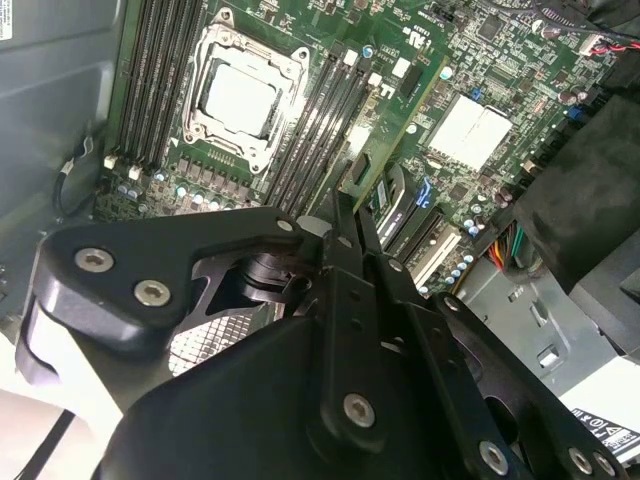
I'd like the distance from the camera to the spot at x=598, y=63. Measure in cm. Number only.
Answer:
26.0
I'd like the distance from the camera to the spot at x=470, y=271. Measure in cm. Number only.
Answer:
35.6
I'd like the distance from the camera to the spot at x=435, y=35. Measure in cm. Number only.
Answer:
25.8
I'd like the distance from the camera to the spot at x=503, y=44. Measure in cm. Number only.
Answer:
25.8
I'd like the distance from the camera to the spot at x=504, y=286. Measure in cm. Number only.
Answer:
30.9
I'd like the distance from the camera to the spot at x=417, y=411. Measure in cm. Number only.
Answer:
8.0
